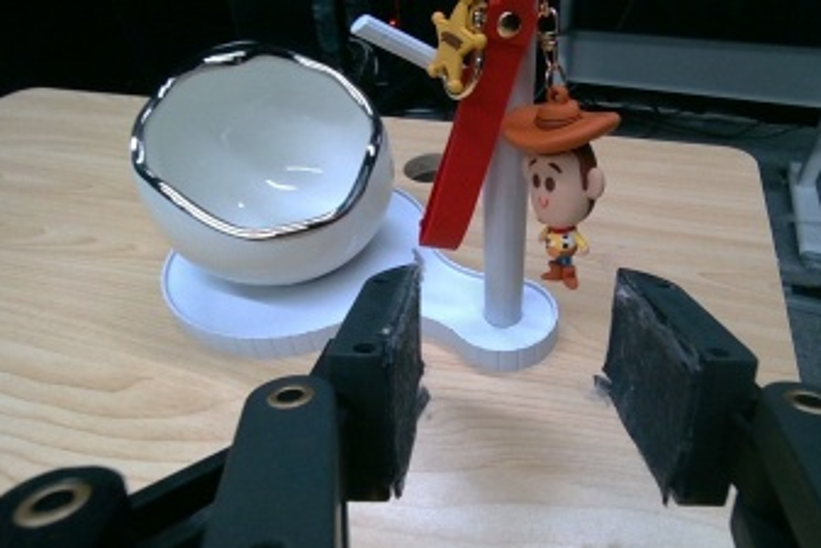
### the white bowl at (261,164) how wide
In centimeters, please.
12.6

